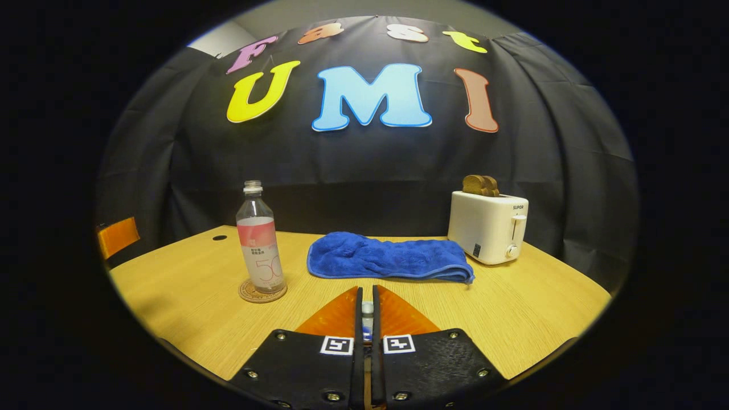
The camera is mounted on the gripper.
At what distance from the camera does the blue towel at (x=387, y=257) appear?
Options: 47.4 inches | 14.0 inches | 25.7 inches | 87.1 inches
14.0 inches
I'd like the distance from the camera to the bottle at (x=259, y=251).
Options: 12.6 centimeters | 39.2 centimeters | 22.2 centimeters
22.2 centimeters
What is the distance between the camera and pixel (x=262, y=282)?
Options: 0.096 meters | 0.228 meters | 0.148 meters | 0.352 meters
0.228 meters
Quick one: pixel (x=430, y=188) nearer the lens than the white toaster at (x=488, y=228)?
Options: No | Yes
No
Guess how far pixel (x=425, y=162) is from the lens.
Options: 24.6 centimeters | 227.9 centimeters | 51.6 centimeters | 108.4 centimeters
51.6 centimeters
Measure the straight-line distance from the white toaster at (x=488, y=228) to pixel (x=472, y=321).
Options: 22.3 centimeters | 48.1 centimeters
22.3 centimeters
